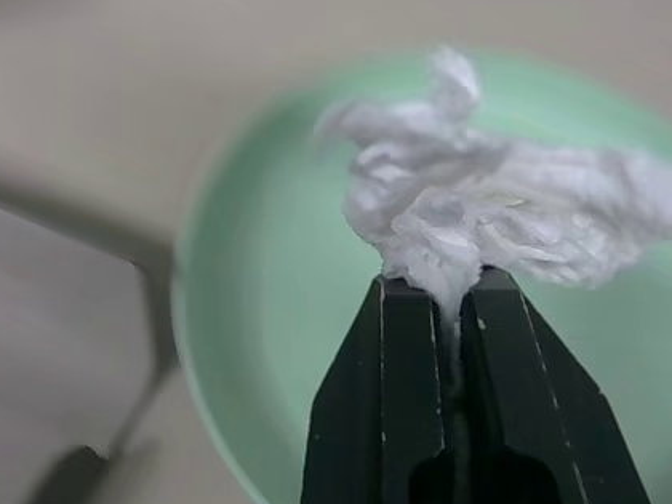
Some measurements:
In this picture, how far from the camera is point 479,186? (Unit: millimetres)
I'd estimate 95 millimetres.
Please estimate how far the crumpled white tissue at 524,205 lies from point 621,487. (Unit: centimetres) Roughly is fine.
Estimated: 5 centimetres.
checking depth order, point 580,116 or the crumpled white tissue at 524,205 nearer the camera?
The crumpled white tissue at 524,205 is in front.
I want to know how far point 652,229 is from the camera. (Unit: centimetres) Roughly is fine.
9 centimetres from the camera.
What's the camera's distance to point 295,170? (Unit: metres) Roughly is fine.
Roughly 0.23 metres from the viewpoint.
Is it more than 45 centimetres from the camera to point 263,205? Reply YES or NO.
NO.
